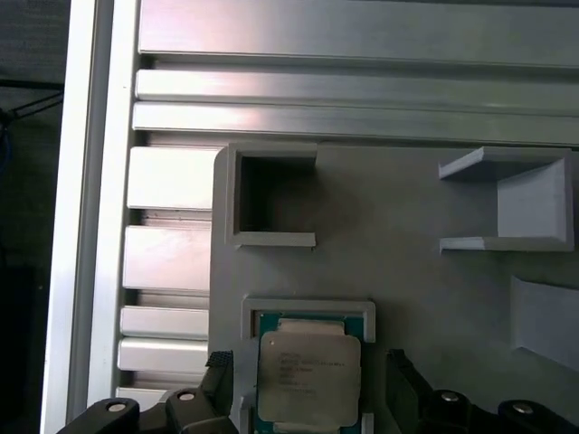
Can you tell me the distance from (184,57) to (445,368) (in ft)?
0.655

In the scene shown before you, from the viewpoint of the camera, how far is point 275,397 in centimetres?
15.1

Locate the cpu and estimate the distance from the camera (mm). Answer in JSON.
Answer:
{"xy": [308, 371], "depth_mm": 151}

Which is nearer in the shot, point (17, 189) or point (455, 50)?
point (455, 50)

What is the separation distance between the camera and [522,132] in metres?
0.177

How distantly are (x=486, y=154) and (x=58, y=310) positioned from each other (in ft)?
0.672

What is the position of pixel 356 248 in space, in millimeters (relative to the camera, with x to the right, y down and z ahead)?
(33, 13, 169)

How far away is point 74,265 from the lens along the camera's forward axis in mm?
178

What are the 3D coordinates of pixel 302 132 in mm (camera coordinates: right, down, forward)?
(7, -44, 180)

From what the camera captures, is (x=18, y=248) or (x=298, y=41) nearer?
(x=298, y=41)

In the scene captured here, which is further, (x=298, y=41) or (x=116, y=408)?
(x=298, y=41)

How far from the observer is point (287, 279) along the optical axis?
169mm

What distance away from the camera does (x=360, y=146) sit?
182mm

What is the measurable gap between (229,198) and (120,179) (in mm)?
80

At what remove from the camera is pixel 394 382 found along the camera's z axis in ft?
0.432

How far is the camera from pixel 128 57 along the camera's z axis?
18.3 cm

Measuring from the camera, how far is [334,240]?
0.170 meters

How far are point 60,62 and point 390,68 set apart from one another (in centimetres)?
124.1

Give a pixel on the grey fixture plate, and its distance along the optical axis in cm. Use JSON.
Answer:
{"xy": [407, 270], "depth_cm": 16.8}
